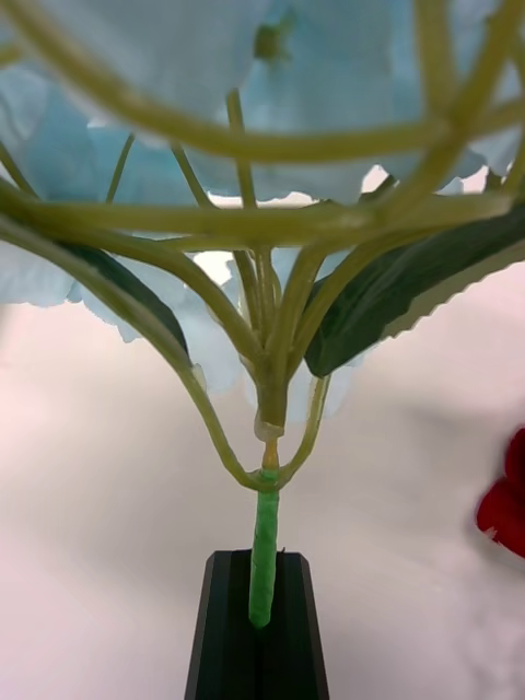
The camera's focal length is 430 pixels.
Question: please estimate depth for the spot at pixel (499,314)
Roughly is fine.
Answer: Around 23 cm.

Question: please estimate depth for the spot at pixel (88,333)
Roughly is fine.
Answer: Around 23 cm.

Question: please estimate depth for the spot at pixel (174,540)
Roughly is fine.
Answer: Around 22 cm.

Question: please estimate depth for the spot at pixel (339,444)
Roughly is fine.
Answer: Around 23 cm.

